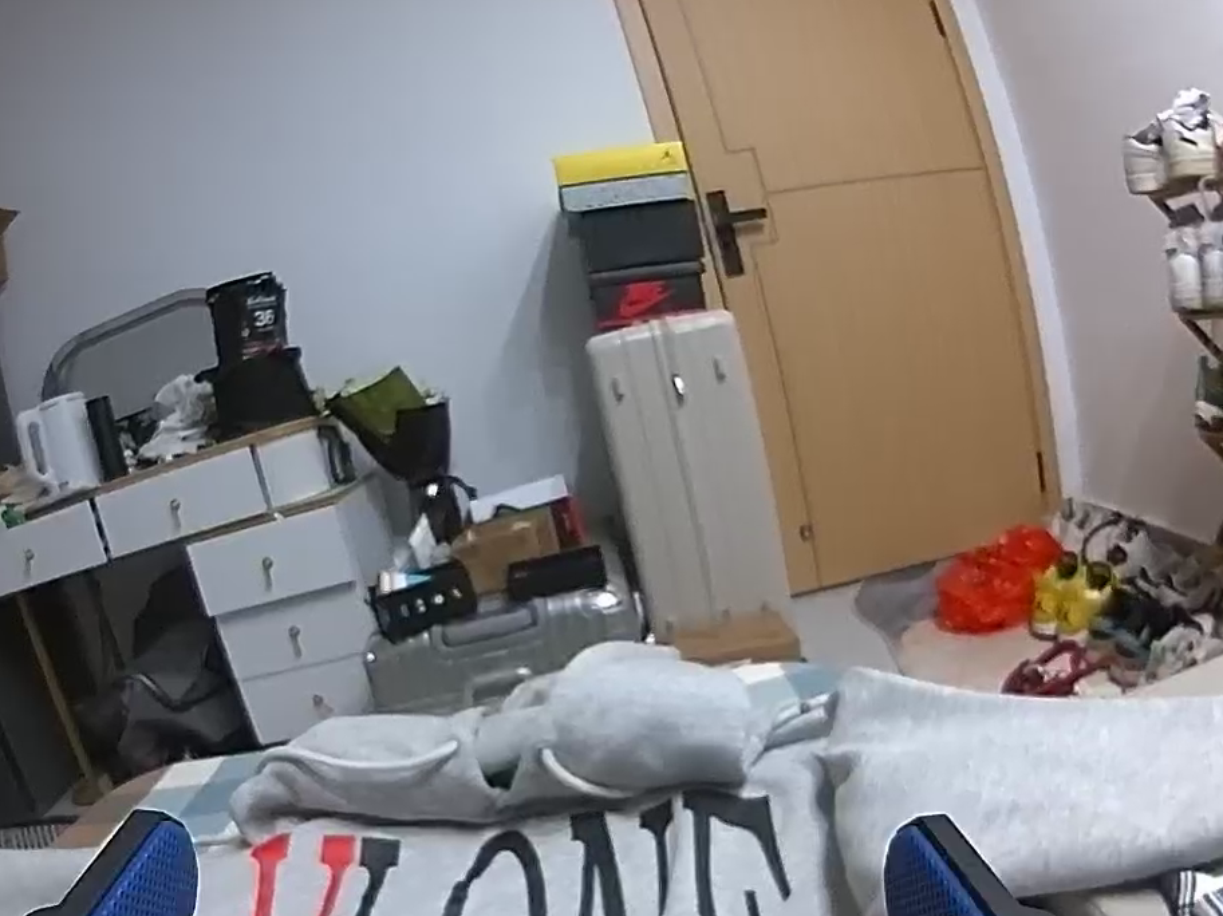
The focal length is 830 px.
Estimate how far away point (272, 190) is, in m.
1.832
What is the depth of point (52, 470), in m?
1.562
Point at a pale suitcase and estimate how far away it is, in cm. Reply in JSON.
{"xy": [671, 383], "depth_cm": 147.4}
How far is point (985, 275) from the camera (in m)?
1.821
